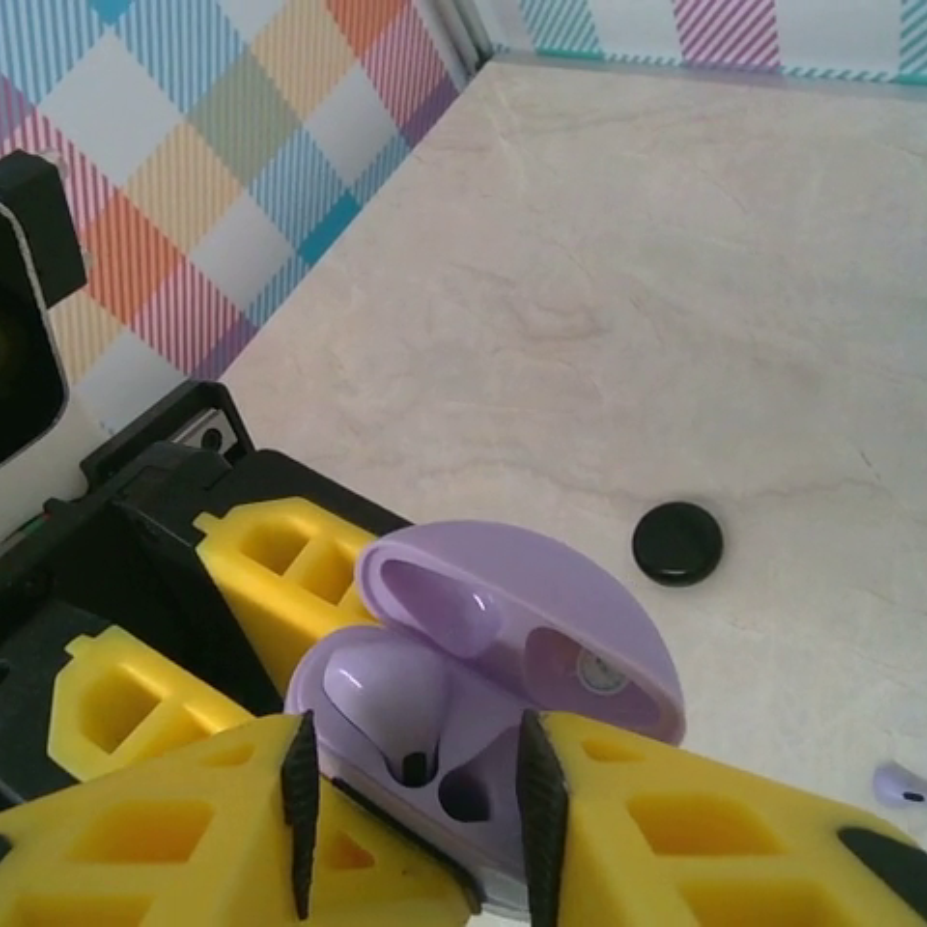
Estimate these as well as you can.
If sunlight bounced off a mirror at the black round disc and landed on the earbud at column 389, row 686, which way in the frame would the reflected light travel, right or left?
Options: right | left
left
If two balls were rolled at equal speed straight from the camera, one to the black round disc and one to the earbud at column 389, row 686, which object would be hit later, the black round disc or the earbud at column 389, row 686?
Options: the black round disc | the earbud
the black round disc
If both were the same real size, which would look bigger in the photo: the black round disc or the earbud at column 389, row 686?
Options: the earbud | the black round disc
the earbud
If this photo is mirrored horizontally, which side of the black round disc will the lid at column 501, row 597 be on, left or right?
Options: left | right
right
